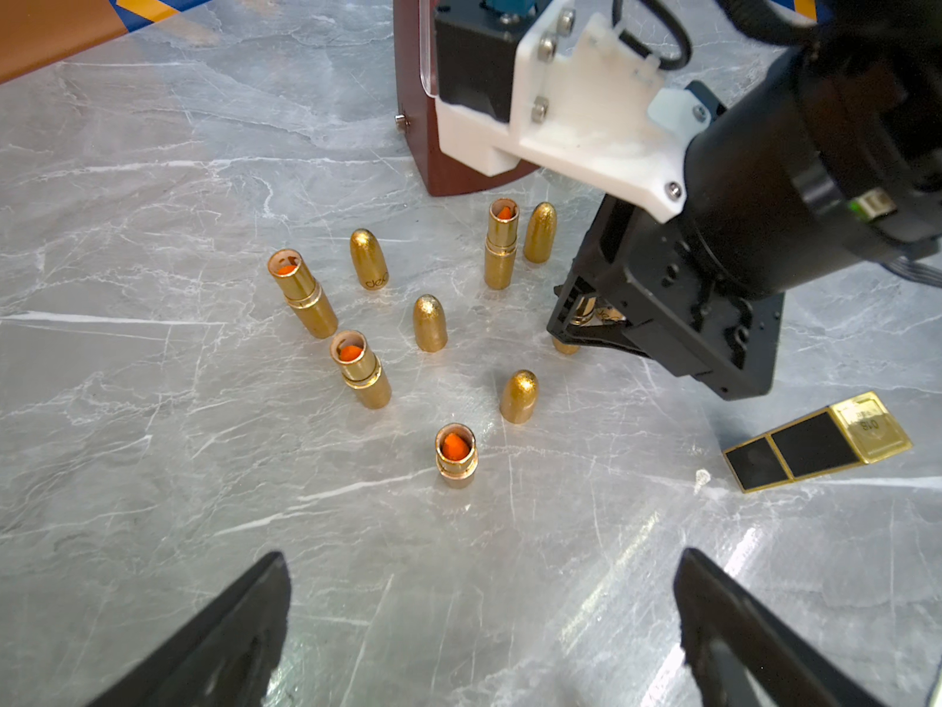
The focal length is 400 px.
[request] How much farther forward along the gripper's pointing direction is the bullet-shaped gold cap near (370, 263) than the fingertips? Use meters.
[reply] Around 0.173 meters
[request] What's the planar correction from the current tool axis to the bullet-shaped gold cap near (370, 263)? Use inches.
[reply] 2.7 inches to the left / 0.8 inches up
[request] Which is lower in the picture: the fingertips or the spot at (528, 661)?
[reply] The spot at (528, 661)
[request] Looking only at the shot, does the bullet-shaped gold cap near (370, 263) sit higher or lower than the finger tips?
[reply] Higher
